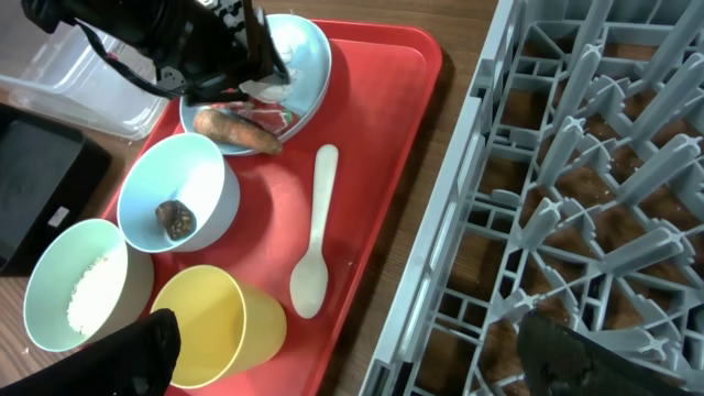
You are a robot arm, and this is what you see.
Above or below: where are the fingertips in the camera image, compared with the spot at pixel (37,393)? above
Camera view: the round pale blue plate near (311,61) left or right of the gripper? left
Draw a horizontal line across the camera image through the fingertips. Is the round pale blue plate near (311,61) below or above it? above
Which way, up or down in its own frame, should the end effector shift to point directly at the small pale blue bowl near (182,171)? down
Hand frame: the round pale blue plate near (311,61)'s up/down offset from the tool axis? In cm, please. up: 4.5 cm
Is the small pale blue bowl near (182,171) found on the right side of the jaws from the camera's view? no
